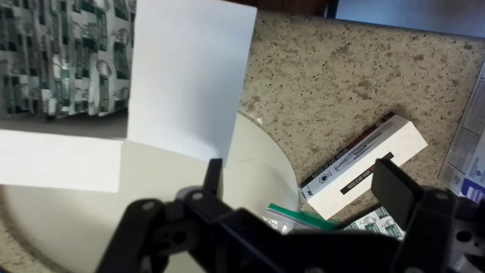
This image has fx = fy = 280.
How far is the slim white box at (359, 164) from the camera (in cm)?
36.9
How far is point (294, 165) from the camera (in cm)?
38.1
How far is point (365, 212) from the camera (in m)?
0.415
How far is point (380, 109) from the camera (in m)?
0.361
